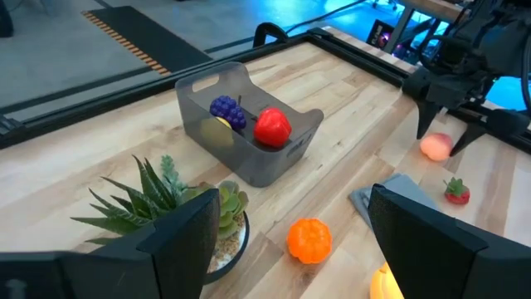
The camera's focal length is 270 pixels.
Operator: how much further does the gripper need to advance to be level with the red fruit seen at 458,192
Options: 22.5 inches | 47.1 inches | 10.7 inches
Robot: 10.7 inches
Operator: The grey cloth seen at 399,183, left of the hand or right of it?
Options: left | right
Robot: right
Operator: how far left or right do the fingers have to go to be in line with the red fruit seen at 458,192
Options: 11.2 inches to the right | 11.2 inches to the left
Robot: 11.2 inches to the right
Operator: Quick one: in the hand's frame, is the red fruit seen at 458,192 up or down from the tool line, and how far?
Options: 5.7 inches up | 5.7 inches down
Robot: 5.7 inches down
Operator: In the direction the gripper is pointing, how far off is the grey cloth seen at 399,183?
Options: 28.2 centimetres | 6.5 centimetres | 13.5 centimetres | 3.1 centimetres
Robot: 28.2 centimetres
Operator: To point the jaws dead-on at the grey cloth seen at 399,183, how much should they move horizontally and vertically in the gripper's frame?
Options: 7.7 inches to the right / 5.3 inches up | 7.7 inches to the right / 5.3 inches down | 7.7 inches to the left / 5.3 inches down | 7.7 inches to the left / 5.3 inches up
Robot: 7.7 inches to the right / 5.3 inches down
